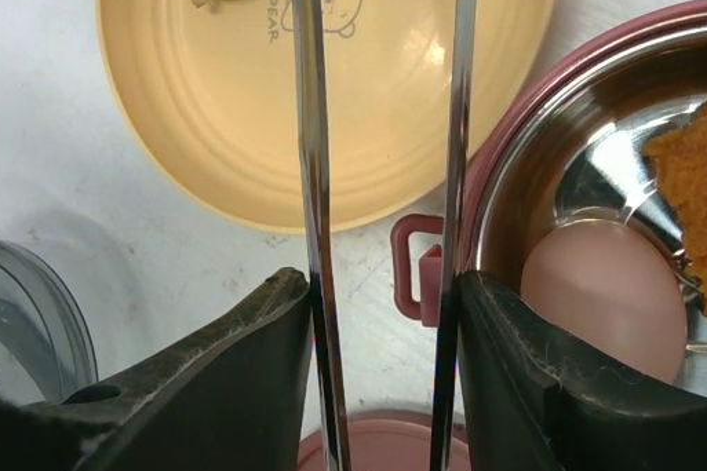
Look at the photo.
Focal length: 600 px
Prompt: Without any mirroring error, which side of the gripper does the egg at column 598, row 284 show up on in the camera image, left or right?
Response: Right

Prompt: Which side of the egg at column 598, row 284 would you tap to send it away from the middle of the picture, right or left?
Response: Left

